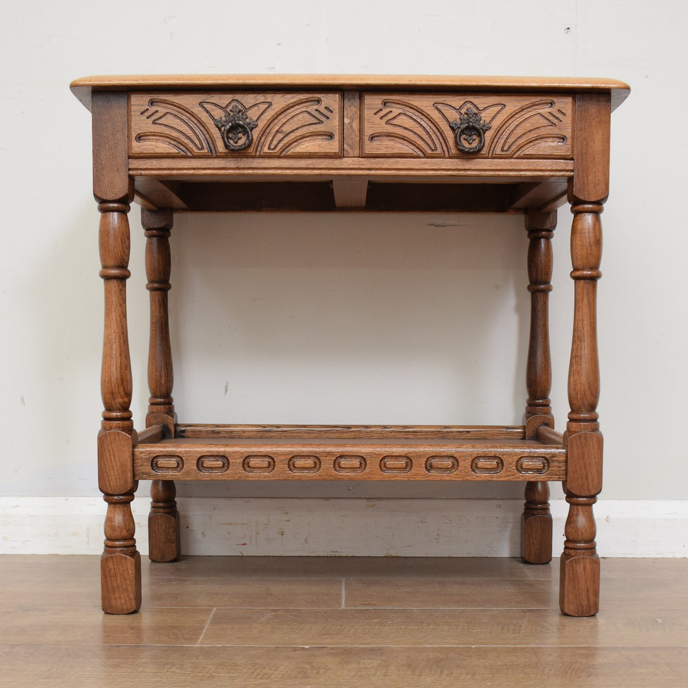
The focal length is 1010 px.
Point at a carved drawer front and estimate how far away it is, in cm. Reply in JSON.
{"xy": [234, 125], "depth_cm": 136.4}
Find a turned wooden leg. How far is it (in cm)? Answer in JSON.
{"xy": [584, 358], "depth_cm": 139.4}
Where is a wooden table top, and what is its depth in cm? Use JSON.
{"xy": [350, 83], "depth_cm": 135.1}
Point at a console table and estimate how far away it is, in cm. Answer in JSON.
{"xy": [352, 174], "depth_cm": 137.5}
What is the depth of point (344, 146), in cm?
137.2
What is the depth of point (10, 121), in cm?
172.5
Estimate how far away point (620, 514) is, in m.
1.719
